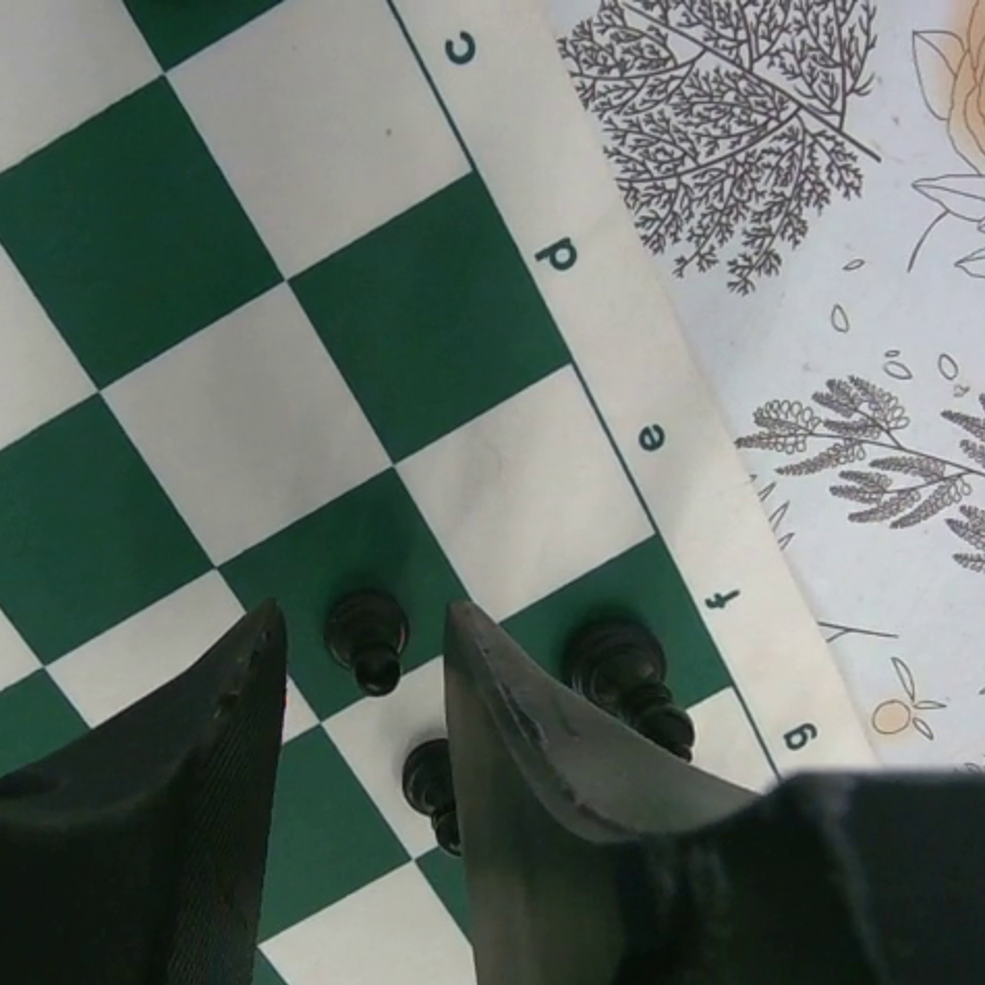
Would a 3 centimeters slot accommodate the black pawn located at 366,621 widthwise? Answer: Yes
